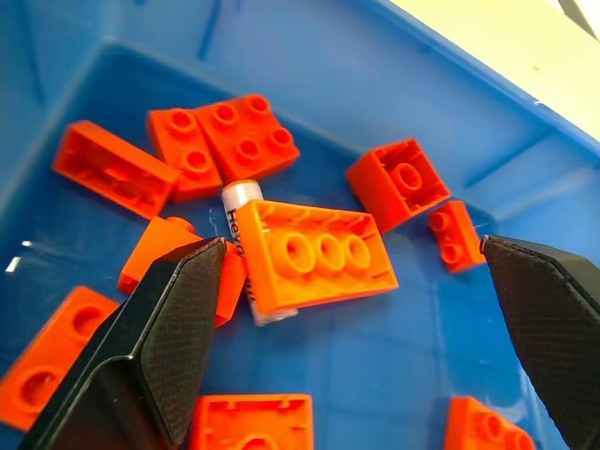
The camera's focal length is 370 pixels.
**For this image, determine the depth of the spot at column 393, row 320.**
The z-distance from the camera to the spot at column 393, row 320 is 14.9cm.

**Looking at this photo, what's the depth of the orange brick at pixel column 315, row 257?**
In this image, the depth of the orange brick at pixel column 315, row 257 is roughly 11.7cm.

**Which one is closer to the lens, the spot at column 483, row 243 or the batteries at pixel column 243, row 194, in this image?**
From the camera's viewpoint, the closer of the spot at column 483, row 243 and the batteries at pixel column 243, row 194 is the spot at column 483, row 243.

**Can you measure the spot at column 416, row 284 to the orange brick at pixel column 315, row 257?**
Straight-line distance, the spot at column 416, row 284 to the orange brick at pixel column 315, row 257: 6.8cm.

**Which would the camera see as farther away: the spot at column 435, row 206 or the spot at column 259, row 236?**
Of the spot at column 435, row 206 and the spot at column 259, row 236, the more remote from the camera is the spot at column 435, row 206.

